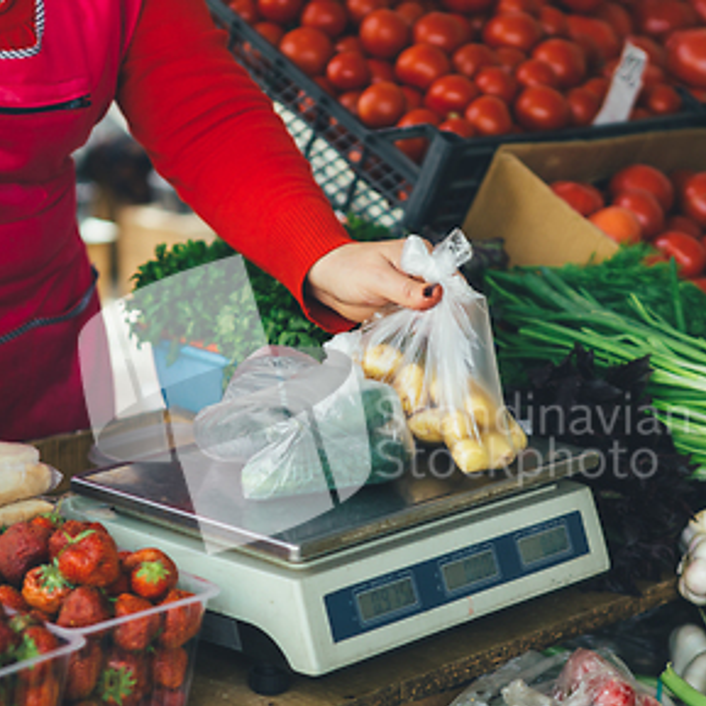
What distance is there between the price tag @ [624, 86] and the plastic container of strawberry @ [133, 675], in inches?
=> 49.0 inches
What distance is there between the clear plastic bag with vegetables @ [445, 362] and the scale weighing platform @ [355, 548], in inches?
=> 6.7 inches
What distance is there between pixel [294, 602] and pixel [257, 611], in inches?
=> 1.2 inches
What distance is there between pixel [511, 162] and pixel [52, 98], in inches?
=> 25.8 inches
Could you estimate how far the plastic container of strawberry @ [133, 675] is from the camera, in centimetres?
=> 84.0 centimetres
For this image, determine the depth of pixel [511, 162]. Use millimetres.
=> 1630 millimetres
